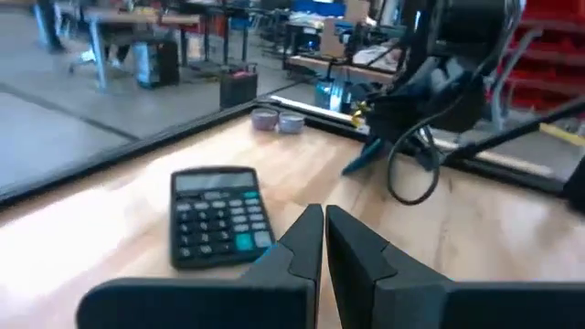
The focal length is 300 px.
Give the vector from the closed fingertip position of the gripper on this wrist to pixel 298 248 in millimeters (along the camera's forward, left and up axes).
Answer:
(-38, 9, 0)

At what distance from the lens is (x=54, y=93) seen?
10.340 feet

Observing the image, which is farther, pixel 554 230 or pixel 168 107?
pixel 168 107

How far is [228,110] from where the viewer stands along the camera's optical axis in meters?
0.760

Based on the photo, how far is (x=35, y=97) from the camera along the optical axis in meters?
2.987

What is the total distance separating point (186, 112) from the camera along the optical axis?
10.509 feet

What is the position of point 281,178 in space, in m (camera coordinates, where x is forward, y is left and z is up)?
(0.526, 0.024, -0.020)

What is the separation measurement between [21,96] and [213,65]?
2523 mm

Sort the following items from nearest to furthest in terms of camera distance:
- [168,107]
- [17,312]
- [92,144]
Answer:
[17,312] → [92,144] → [168,107]

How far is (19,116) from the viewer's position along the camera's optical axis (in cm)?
256.1

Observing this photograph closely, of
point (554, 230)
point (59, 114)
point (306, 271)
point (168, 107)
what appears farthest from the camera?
point (168, 107)

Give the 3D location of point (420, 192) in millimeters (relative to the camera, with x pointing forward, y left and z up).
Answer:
(551, -236, -47)

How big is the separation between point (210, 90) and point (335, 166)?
3.836 metres

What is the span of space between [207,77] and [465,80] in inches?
185.39

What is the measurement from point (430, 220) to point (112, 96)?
3.773 meters

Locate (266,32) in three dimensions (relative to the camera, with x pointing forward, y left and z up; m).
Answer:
(5.264, 0.499, 2.409)

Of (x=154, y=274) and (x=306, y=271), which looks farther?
(x=154, y=274)

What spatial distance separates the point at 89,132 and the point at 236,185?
8.712ft

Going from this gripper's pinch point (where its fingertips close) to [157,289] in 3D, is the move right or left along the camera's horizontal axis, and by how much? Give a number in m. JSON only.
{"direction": "left", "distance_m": 0.026}

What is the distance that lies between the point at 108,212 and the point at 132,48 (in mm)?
3989

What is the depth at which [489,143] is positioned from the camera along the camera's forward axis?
2.007 feet

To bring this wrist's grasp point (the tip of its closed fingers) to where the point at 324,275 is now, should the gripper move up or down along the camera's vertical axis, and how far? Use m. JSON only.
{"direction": "down", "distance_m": 0.106}

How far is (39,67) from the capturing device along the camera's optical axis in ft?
12.683

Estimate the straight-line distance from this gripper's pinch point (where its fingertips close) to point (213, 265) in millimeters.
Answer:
253

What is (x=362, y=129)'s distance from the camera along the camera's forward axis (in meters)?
0.736

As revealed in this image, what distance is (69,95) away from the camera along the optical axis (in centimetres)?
318.4

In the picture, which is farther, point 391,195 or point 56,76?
point 56,76
